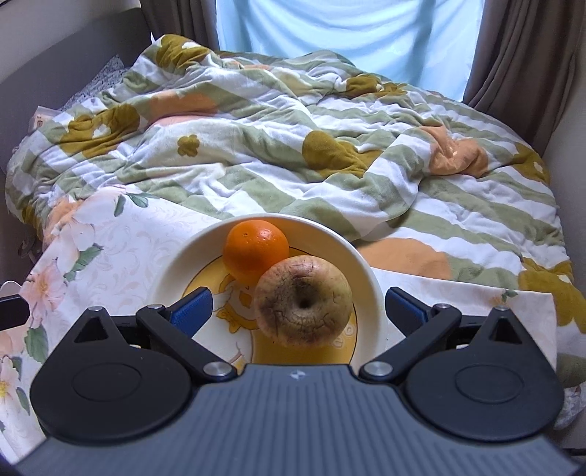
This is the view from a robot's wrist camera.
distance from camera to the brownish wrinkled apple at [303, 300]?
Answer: The depth at the brownish wrinkled apple at [303, 300] is 178 millimetres.
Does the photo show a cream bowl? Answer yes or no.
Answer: Yes
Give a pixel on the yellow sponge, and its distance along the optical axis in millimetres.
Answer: I don't see any yellow sponge in this image.
